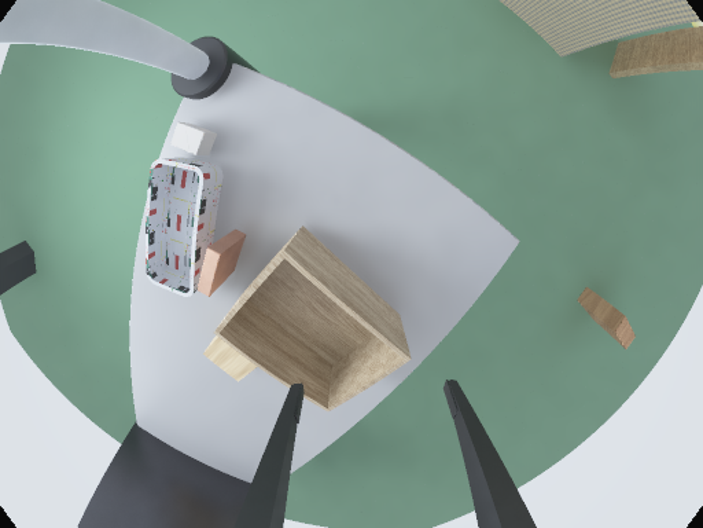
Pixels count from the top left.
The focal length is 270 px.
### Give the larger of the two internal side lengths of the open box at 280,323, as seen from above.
approximately 18 cm

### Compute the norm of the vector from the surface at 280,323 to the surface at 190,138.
approximately 29 cm

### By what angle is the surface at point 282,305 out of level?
approximately 0°

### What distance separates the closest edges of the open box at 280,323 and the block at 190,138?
approximately 16 cm

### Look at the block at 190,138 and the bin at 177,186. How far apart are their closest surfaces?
approximately 1 cm

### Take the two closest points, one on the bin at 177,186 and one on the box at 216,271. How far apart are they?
approximately 2 cm

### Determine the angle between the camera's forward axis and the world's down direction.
approximately 22°

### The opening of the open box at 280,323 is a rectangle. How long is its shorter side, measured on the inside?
approximately 13 cm

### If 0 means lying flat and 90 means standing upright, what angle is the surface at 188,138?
approximately 0°

